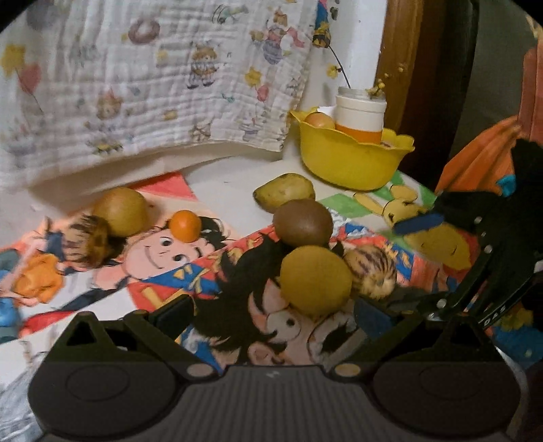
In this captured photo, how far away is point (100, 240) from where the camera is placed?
0.668ft

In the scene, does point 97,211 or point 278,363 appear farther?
point 97,211

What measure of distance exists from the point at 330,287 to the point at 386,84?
45.5 cm

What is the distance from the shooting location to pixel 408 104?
1.355ft

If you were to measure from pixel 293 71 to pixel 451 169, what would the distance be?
518 mm

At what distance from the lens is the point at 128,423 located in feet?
0.107

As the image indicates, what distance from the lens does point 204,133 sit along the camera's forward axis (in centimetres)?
30.3

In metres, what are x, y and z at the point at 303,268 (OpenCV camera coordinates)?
(0.023, 0.025, 0.188)

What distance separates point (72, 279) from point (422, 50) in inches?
26.60

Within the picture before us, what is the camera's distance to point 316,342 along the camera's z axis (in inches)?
7.32

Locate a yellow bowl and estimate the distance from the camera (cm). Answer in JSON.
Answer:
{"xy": [349, 160], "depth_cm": 34.5}

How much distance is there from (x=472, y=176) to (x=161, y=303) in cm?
73.5

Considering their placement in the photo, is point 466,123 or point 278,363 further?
point 466,123

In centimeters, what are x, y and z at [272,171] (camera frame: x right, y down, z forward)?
(-0.2, -11.0, 42.1)

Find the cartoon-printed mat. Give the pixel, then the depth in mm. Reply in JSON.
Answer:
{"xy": [157, 269], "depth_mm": 222}

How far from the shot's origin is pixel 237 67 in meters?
0.274

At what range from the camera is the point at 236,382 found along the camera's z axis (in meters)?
0.054

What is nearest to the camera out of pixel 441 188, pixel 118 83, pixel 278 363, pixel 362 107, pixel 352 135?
pixel 278 363

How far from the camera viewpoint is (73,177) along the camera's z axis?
0.683 ft
